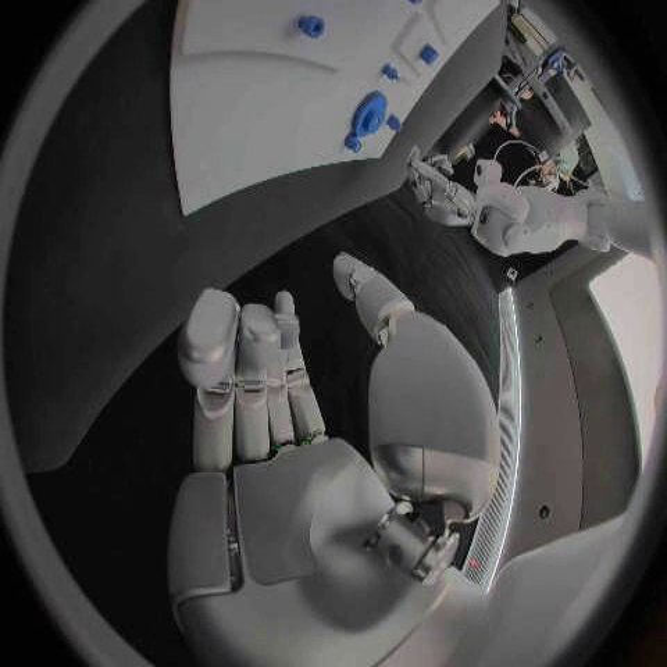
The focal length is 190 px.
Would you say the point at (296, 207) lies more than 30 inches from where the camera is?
no
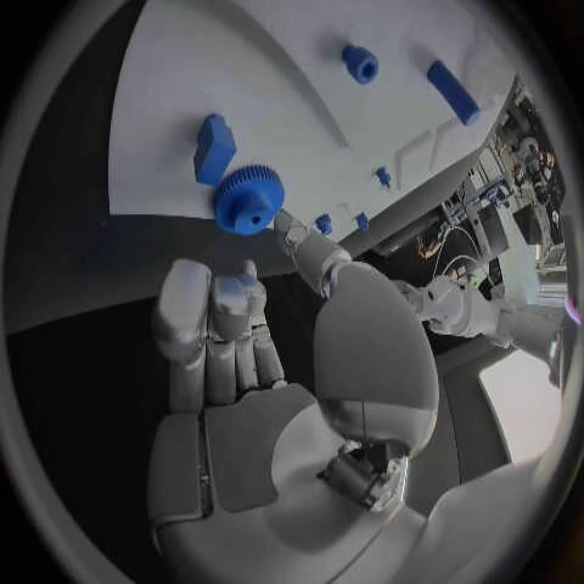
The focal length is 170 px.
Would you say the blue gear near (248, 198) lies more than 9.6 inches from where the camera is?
no
